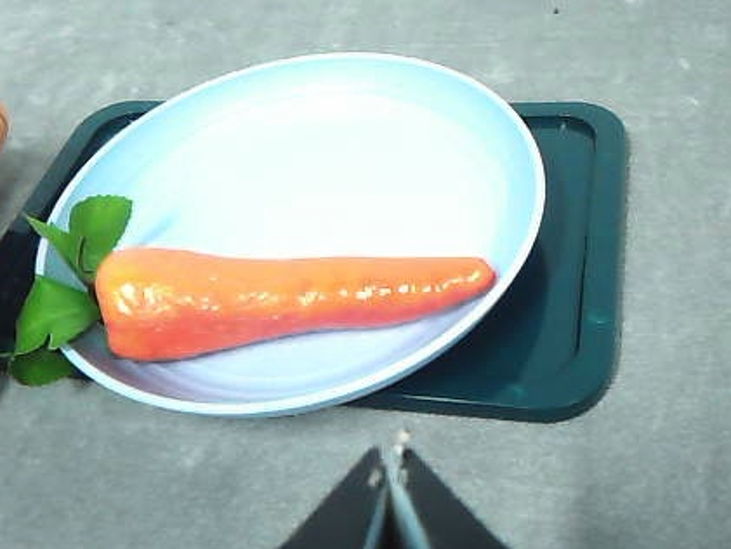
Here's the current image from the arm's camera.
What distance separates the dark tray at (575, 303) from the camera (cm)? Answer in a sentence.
In this image, the depth of the dark tray at (575, 303) is roughly 28.5 cm.
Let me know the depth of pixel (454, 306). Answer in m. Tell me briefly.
The range from the camera to pixel (454, 306) is 0.276 m.
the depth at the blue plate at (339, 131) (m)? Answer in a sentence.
The camera is separated from the blue plate at (339, 131) by 0.361 m.
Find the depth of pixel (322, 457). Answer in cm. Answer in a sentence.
From where the picture was taken, pixel (322, 457) is about 26.7 cm away.
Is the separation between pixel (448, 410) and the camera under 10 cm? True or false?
false
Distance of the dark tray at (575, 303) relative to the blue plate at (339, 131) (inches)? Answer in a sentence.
The direct distance between the blue plate at (339, 131) and the dark tray at (575, 303) works out to 5.5 in.
